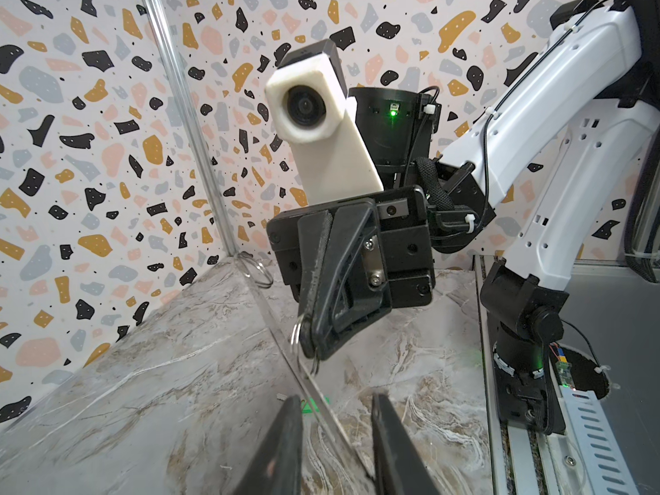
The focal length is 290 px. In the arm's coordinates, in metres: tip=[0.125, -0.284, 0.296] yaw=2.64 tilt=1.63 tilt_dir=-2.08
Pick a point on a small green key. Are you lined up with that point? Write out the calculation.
Small green key: pixel (310, 409)
Where the gripper would land if lowered straight down: below the picture
Error right in the picture ≈ -0.076 m
Error up in the picture ≈ 0.232 m
Picture right, in the arm's axes = (cos(yaw), sin(yaw)) = (cos(2.64), sin(2.64)) = (-0.877, 0.481)
Picture up, in the arm's axes = (-sin(yaw), cos(yaw)) = (-0.481, -0.877)
Move = error right · picture right + error up · picture up = -0.076 · (-0.877, 0.481) + 0.232 · (-0.481, -0.877) = (-0.045, -0.240) m
New position = tip + move = (0.125, -0.284) + (-0.045, -0.240) = (0.080, -0.524) m
Distance to move = √((-0.045)² + (-0.240)²) = 0.244 m
Lined up (within 0.02 m)? 0.244 ≥ 0.02, so no
